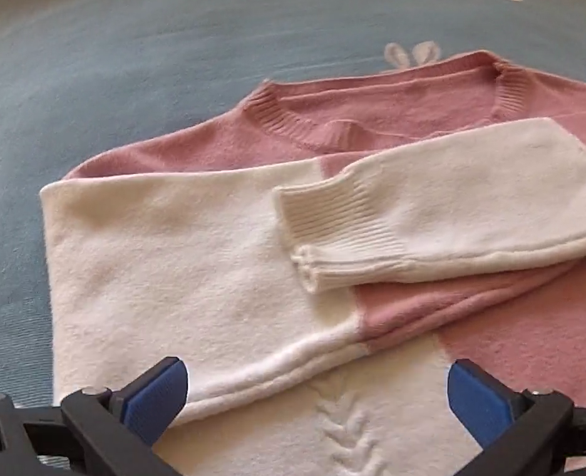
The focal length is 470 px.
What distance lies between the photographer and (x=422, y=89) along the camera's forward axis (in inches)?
12.90

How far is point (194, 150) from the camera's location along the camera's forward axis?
0.917 feet

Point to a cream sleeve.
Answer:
(447, 213)

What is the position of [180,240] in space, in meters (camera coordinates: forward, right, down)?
(0.234, -0.057, 0.001)

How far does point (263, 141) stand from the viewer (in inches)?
11.35

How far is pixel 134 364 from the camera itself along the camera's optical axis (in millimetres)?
185

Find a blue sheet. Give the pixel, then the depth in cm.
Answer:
(11, 84), 34.6 cm

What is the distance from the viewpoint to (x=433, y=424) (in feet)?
0.586

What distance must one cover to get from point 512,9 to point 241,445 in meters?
0.515

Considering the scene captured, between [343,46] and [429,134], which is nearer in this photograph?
[429,134]

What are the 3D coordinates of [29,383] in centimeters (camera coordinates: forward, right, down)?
(18.8, -12.6, 6.7)

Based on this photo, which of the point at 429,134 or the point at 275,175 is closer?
the point at 275,175

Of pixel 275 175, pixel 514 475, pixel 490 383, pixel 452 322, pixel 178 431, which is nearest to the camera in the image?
pixel 514 475

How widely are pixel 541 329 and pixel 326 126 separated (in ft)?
0.577

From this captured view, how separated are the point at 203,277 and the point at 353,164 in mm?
105

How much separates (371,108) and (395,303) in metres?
0.158

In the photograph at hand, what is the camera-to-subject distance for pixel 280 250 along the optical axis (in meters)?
0.229

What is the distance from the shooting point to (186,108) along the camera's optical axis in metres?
0.313

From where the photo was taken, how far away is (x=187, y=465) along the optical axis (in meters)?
0.167
